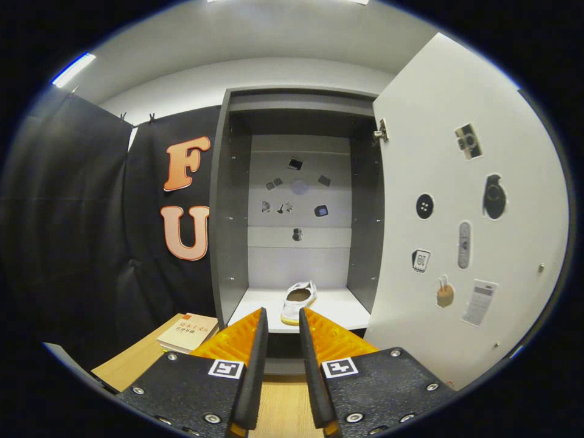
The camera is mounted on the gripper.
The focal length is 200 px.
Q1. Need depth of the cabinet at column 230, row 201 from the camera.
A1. Roughly 43.9 cm.

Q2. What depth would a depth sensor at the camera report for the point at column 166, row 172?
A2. About 84.5 cm.

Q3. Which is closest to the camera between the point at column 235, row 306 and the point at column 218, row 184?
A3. The nearer one is the point at column 218, row 184.

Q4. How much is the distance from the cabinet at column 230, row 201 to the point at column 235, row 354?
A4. 40.0 cm or so.

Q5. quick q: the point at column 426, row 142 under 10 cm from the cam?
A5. no

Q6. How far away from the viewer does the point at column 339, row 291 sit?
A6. It's roughly 58.8 cm from the lens.

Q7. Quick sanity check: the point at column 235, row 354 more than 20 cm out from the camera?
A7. no

